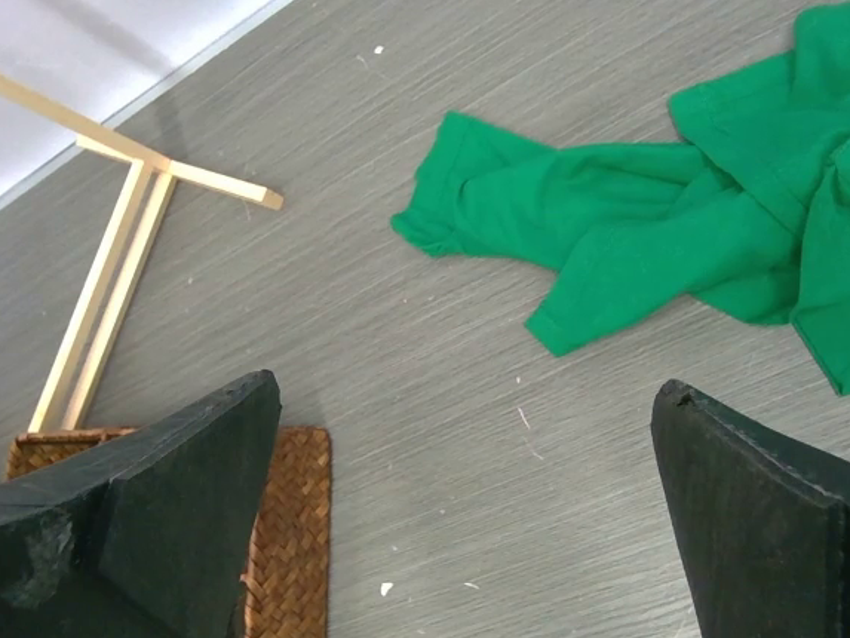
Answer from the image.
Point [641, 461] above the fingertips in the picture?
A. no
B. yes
A
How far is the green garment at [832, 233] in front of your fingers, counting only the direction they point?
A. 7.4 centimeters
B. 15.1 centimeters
B
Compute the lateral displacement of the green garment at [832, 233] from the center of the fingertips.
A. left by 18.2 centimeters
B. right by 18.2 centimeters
B
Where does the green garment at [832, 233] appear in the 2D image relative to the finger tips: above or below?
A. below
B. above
B
